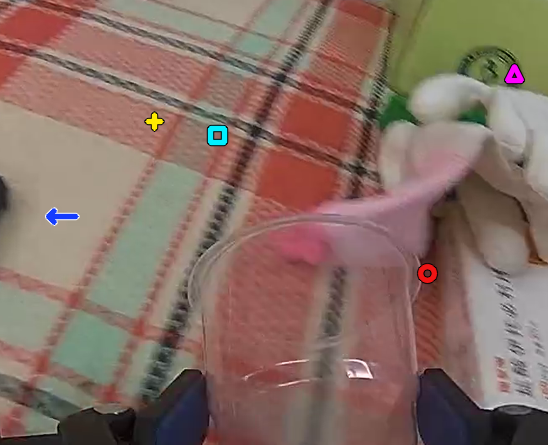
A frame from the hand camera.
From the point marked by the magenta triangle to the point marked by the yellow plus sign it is 19 cm.
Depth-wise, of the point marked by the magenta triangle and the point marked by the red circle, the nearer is the point marked by the red circle.
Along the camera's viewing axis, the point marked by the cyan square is 28 cm out.
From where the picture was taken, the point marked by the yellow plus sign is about 27 cm away.
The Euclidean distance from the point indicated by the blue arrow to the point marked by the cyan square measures 9 cm.
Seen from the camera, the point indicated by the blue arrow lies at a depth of 22 cm.
